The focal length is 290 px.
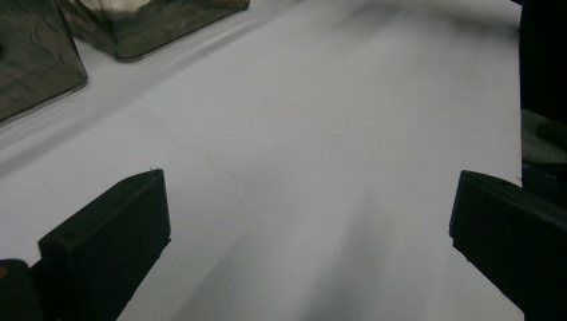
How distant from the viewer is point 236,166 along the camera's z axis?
0.159 meters

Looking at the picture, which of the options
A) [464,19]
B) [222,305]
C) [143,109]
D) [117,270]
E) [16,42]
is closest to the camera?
[117,270]

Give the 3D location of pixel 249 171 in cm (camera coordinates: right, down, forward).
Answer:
(-1.9, 0.6, 15.7)

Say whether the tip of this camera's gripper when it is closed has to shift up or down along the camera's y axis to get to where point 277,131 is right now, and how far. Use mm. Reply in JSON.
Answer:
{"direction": "up", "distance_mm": 25}

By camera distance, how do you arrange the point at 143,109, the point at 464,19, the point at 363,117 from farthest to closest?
the point at 464,19 > the point at 363,117 > the point at 143,109

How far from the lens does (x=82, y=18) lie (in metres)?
0.192

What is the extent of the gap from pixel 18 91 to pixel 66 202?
70 mm

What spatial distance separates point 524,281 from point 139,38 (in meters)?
0.230

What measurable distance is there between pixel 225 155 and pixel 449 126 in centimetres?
16.3

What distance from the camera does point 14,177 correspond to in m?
0.135

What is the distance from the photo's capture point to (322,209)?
14.9cm

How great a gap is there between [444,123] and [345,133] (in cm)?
8.2

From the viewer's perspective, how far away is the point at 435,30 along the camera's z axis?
32.1cm

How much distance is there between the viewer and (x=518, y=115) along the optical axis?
234mm

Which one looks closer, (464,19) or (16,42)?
(16,42)

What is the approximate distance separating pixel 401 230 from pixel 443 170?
5.9 cm

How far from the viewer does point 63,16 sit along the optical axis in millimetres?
152

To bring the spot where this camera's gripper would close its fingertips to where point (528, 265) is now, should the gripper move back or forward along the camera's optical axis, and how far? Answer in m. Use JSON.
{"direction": "back", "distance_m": 0.052}

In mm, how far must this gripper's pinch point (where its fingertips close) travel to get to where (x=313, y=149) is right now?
64

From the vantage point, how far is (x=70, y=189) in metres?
0.135

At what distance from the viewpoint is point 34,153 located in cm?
14.5

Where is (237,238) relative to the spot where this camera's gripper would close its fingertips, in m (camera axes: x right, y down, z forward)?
(-0.031, 0.028, 0.019)

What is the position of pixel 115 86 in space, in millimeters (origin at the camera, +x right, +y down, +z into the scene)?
(-108, -48, 185)

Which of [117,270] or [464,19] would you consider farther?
[464,19]

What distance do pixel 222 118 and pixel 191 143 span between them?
2.8 centimetres

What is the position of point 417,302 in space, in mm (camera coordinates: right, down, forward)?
(58, 62, 125)

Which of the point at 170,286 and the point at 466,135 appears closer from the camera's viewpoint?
the point at 170,286
